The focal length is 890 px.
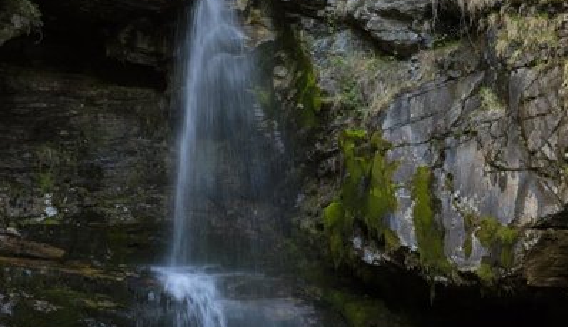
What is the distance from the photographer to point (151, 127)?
55.0ft

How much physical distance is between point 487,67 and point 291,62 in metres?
4.29

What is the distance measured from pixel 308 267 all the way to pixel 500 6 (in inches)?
203

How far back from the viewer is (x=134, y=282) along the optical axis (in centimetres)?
1324

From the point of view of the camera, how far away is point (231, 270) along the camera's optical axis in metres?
14.7

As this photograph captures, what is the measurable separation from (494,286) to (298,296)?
12.1ft

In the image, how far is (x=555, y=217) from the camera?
10417mm

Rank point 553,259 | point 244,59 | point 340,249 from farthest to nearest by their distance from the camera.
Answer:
point 244,59 > point 340,249 > point 553,259

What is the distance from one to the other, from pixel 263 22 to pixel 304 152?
261 cm

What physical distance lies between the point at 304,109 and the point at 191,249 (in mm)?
3005

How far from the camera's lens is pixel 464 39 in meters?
13.1

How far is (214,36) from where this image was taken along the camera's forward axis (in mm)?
16100

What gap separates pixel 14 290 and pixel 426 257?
5529mm

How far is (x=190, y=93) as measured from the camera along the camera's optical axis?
16.3 meters

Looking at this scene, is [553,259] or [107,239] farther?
[107,239]

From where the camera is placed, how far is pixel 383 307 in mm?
13385

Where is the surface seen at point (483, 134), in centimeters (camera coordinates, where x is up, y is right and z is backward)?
(37, 261, -1156)

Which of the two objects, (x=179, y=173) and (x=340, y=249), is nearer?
(x=340, y=249)

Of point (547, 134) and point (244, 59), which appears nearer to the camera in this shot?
point (547, 134)

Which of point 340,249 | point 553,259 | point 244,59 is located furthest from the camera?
point 244,59

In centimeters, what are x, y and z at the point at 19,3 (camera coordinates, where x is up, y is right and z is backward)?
(256, -421, -1451)

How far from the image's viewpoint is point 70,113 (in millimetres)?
16683

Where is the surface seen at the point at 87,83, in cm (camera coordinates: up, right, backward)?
(150, -365, -1697)
